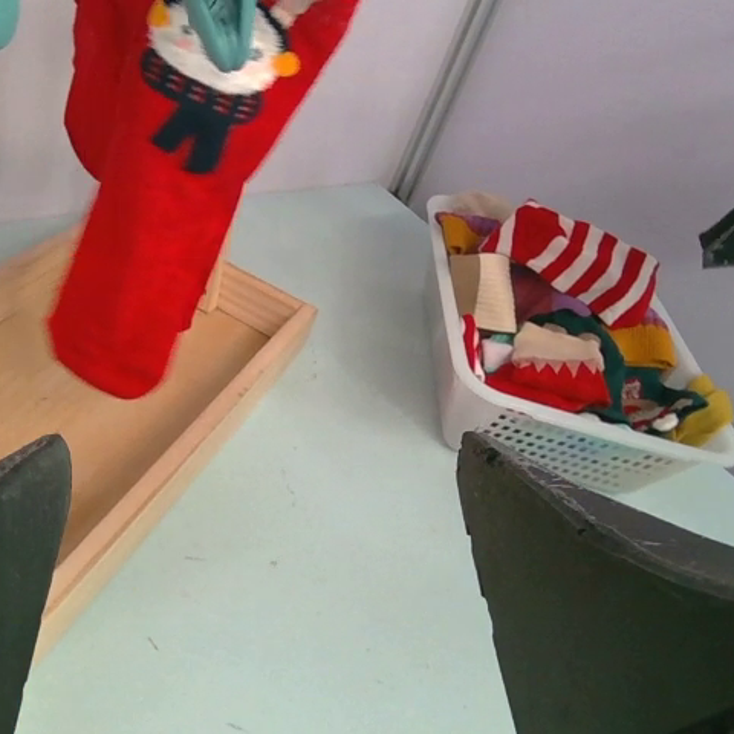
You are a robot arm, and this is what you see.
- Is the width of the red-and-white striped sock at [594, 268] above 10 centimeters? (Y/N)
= N
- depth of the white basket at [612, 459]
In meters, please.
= 0.566
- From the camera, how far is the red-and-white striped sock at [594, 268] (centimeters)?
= 61.4
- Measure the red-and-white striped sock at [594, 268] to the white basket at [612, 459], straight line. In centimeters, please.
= 18.0
